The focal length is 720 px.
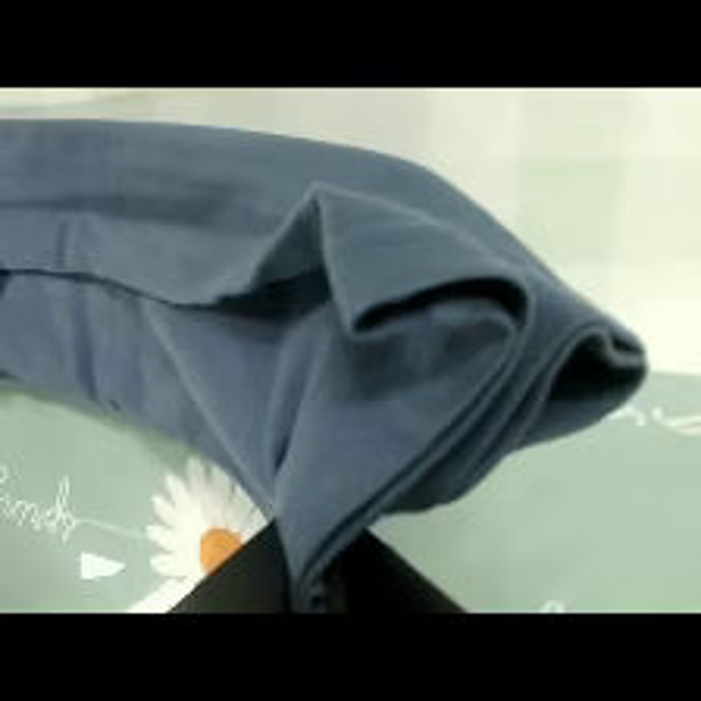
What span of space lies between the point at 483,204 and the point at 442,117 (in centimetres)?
4.0

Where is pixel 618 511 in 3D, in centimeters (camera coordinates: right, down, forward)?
(13.1, 5.1, 30.1)

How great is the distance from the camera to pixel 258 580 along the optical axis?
146 millimetres

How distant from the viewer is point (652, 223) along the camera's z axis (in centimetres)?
26.9

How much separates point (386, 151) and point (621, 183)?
9.8 cm

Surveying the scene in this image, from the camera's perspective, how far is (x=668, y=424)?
0.283 m

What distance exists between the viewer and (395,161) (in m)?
0.312

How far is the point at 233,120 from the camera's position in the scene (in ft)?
1.156

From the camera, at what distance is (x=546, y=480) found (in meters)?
0.315

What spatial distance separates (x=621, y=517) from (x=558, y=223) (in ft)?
0.410

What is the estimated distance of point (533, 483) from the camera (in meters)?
0.318

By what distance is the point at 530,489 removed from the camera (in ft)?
1.047

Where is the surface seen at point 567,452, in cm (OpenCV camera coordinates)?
(11.3, 2.7, 30.7)

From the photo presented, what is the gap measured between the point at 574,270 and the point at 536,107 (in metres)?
0.065

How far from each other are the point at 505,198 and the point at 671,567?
166 millimetres

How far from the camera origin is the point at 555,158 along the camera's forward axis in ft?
0.920

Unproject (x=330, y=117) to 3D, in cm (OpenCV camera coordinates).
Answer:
(1.2, -12.3, 32.5)

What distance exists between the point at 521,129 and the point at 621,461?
0.461 feet
